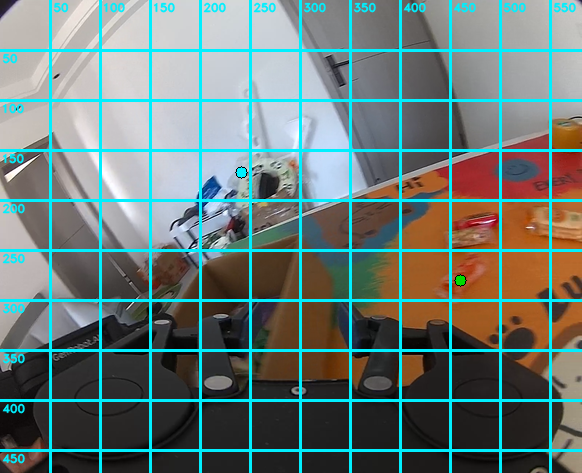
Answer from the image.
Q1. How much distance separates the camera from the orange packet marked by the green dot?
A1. ~0.24 metres

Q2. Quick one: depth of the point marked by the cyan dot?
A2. ~1.66 metres

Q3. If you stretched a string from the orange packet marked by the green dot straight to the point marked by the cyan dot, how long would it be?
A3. ~1.59 metres

